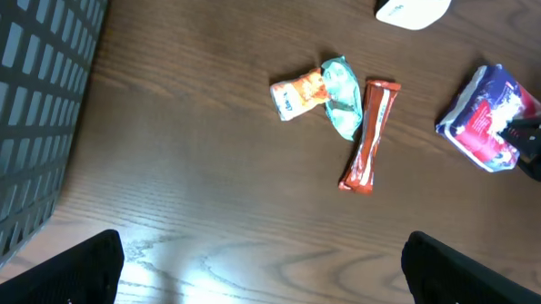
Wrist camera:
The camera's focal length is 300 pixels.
Determine the left-right offset of the dark grid @ 22,99 from the fingertips. Use a full sentence. Answer: The lateral offset of the dark grid @ 22,99 from the gripper fingertips is 6.4 inches to the left.
How far forward along the gripper's pointing direction does the dark grid @ 22,99 sit relative to the gripper's fingertips? Use a full sentence. Answer: To be level with the dark grid @ 22,99, the gripper must still advance 4.8 inches.
fingertips to the scanner @ 415,1, forward component along the gripper's pointing direction only? Use a full sentence. Answer: For the fingertips to be even with the scanner @ 415,1, the arm must advance 15.0 inches.
Does reaching the scanner @ 415,1 mean moving the hand left or right? Use a full sentence. Answer: To grasp the scanner @ 415,1, the jaws have to slide right.
Does pointing the jaws straight at the dark grid @ 22,99 require an upward or a downward shift in the gripper camera image? Use a full sentence. Answer: In the camera picture, the jaws need to travel toward the dark grid @ 22,99 by going up.
